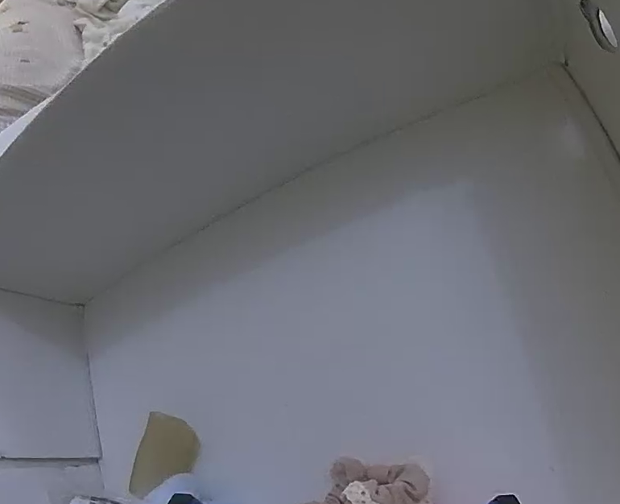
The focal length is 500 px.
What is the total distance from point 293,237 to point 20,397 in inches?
7.19

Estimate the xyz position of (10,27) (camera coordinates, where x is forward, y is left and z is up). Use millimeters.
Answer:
(749, 559, 463)

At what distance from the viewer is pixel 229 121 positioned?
0.213 metres

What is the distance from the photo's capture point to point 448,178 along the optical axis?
0.216 metres

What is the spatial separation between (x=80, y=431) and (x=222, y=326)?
12.3 cm

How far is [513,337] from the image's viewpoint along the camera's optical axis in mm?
181

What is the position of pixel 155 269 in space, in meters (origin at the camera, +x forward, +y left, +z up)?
(0.292, 0.094, -0.007)

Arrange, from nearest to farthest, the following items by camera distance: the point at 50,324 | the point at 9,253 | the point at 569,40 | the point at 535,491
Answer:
the point at 535,491
the point at 569,40
the point at 9,253
the point at 50,324

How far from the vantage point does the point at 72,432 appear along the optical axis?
0.873 feet

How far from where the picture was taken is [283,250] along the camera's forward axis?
24.7cm

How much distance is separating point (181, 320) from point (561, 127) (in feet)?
0.710

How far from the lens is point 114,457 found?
26.8 centimetres

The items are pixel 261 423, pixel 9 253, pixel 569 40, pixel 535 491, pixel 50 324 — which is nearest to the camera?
pixel 535 491

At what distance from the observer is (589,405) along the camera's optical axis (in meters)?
0.158

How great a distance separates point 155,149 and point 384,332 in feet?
0.428

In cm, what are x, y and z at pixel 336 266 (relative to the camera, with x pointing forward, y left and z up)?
(22.9, -1.2, -0.6)

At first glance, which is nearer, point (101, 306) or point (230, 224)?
point (230, 224)

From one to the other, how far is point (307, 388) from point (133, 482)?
0.113 meters

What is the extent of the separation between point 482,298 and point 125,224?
0.185 m

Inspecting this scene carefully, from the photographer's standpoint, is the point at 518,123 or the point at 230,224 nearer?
the point at 518,123

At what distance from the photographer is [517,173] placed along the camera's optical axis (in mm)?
201

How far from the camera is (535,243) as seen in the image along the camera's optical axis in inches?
7.41

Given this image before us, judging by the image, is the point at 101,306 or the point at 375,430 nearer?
the point at 375,430
